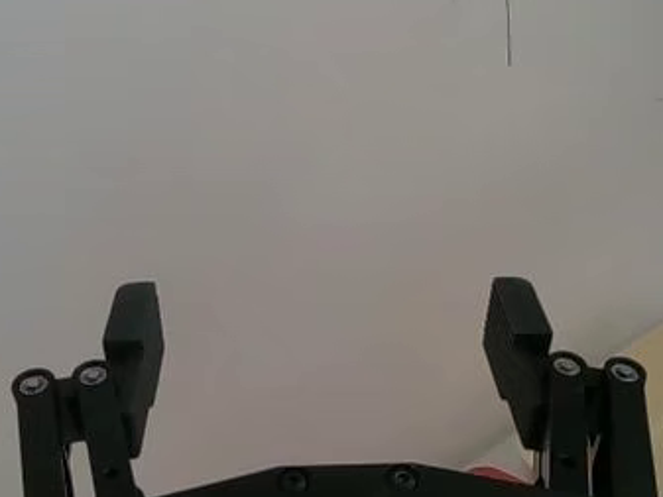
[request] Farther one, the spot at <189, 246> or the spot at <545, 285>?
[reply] The spot at <545, 285>.
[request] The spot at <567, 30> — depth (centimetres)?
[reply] 68.3 cm.
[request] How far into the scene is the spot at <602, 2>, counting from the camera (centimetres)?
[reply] 70.6 cm.
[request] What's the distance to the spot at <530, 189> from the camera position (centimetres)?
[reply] 67.3 cm.
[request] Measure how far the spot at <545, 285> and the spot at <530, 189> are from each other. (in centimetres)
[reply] 9.0 cm.
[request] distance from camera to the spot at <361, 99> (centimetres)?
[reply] 55.9 cm.
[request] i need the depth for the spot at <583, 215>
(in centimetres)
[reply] 71.7 cm.
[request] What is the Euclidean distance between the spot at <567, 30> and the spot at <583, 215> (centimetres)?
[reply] 16.7 cm.
